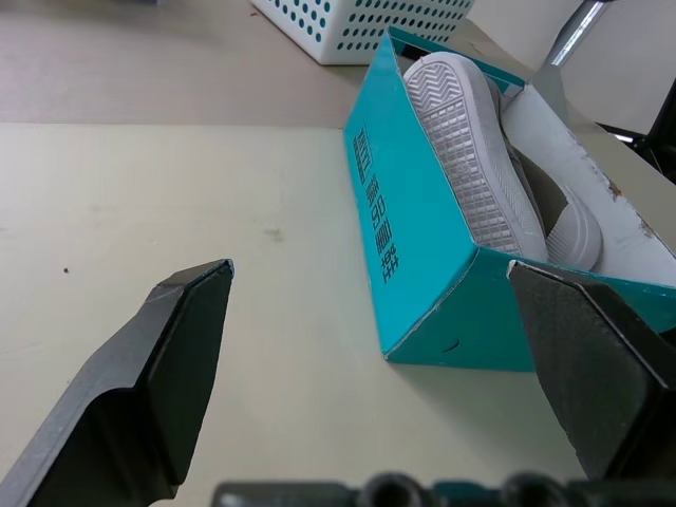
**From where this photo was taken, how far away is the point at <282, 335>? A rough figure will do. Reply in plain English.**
Estimated at 175 mm.

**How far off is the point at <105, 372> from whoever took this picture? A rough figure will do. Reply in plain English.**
Roughly 62 mm from the viewpoint.

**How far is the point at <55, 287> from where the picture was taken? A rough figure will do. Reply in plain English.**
About 153 mm.

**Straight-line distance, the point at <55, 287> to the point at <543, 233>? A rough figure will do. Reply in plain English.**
Roughly 201 mm.

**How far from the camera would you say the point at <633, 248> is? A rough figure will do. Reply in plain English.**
The depth is 207 mm.

